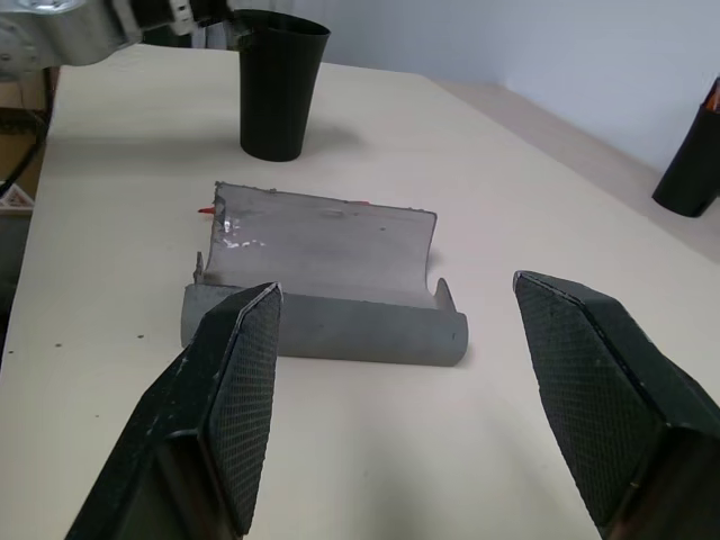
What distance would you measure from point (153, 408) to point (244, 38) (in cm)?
35.6

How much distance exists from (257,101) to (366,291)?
207mm

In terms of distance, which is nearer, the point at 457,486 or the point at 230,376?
the point at 230,376

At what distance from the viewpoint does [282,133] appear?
0.407 m

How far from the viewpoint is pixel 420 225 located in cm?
31.2

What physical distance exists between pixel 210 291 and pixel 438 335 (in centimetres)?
12.2

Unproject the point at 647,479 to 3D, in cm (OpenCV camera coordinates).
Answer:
(4.0, 2.9, 6.0)

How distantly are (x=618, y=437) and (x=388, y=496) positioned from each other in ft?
0.463

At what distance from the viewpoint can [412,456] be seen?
0.201 meters

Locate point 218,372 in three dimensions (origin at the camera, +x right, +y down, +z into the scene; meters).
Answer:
(-0.020, 0.015, 0.064)

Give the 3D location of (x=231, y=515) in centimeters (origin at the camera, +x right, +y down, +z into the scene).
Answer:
(-1.9, 3.7, 6.6)

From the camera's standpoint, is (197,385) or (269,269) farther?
(269,269)

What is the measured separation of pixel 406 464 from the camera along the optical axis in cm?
19.7

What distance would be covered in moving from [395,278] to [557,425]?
0.750 feet

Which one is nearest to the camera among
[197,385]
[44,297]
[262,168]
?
[197,385]

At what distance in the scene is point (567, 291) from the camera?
0.082 meters

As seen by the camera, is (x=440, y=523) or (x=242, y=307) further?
(x=440, y=523)

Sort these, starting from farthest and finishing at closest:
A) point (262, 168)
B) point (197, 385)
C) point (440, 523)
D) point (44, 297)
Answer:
point (262, 168)
point (44, 297)
point (440, 523)
point (197, 385)

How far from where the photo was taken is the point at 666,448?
0.058 metres

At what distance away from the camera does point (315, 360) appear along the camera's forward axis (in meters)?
0.236

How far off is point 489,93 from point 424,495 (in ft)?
2.687

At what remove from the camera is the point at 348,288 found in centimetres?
29.0

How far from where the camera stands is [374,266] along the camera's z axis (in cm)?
31.2
